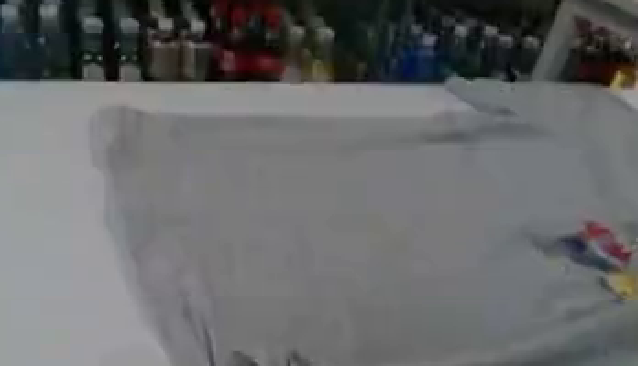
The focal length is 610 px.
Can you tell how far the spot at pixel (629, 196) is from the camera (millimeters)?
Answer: 488 mm.
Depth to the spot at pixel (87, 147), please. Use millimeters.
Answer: 397 mm.
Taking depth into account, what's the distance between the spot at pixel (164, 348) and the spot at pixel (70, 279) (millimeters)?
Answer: 65 mm.
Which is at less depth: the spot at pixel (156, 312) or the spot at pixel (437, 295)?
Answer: The spot at pixel (156, 312).
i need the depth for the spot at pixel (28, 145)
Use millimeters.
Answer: 384 mm.
